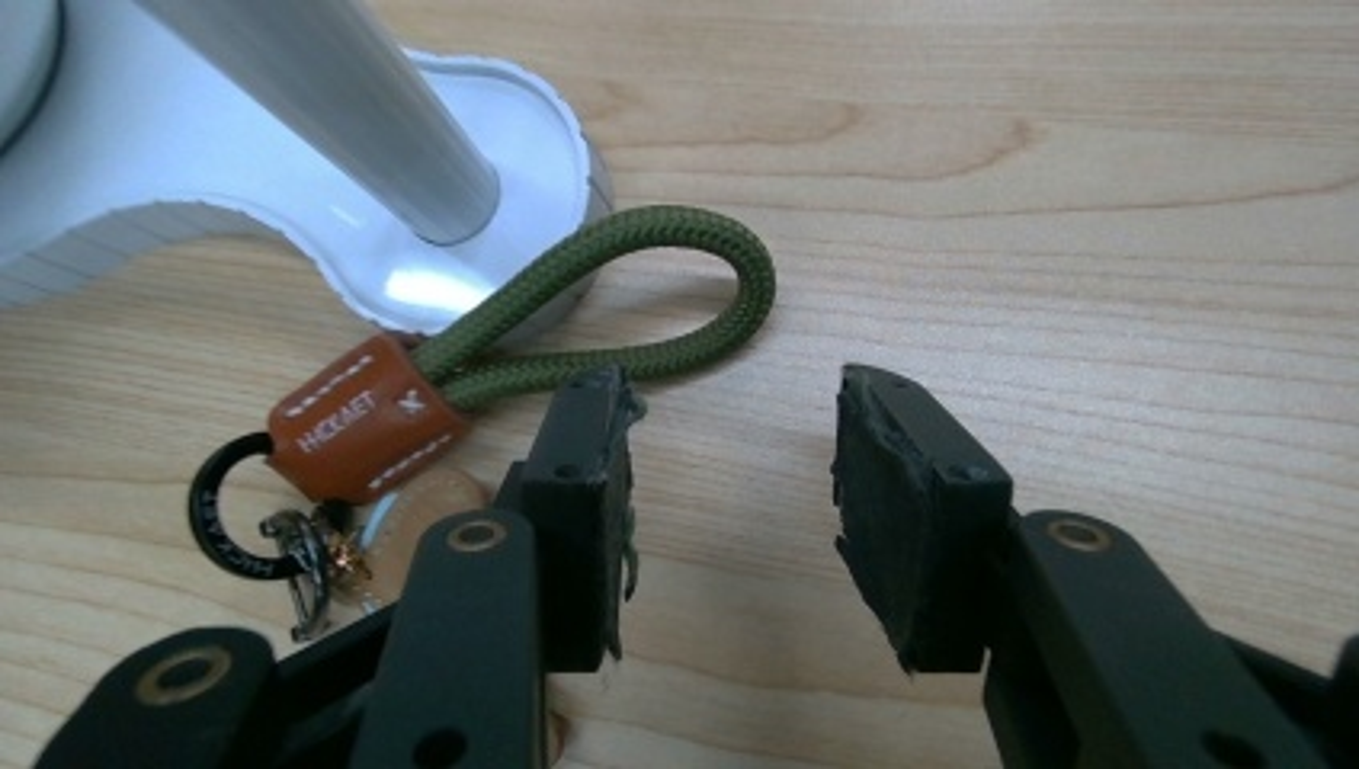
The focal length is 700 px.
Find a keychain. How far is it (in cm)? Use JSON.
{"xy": [376, 418], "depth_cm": 12.6}
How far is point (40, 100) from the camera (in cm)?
15.5
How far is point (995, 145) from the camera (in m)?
0.137
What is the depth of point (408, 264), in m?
0.137
